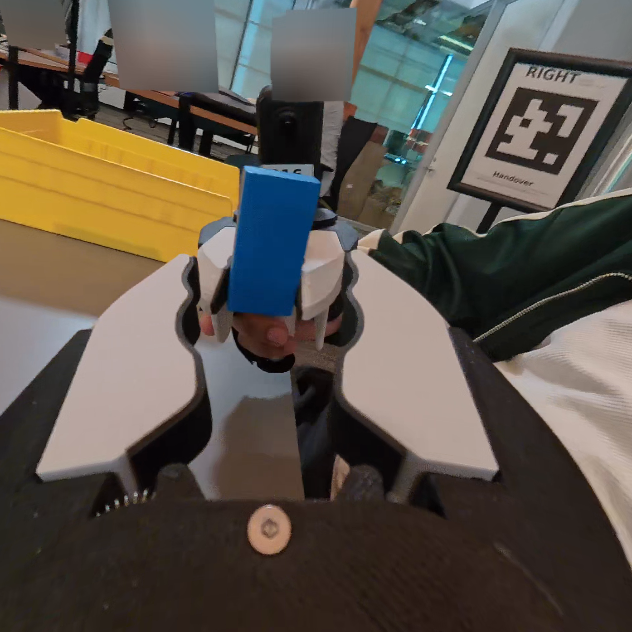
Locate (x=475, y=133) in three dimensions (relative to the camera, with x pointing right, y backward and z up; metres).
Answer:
(0.363, -0.857, 0.430)

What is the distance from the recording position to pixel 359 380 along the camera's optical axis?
80 mm

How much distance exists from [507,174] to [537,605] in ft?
3.174

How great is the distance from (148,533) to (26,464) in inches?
1.11

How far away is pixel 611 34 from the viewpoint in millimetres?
2416

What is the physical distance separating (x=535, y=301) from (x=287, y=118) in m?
0.297

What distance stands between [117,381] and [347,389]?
0.048 meters

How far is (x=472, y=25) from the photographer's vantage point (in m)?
3.979

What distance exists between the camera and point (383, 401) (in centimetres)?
7.6

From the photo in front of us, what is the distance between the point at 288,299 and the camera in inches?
6.27

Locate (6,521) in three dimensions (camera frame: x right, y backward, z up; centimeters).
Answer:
(-4.7, -5.3, -3.1)

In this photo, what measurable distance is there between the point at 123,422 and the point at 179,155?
0.561 m

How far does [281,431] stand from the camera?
0.896ft

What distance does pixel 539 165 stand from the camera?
0.826m

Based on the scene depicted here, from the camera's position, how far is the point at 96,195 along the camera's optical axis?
35.7 cm

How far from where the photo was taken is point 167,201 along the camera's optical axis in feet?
1.217

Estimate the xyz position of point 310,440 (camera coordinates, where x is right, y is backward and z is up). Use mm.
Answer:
(-8, -344, -110)

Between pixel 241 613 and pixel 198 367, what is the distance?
4.5cm
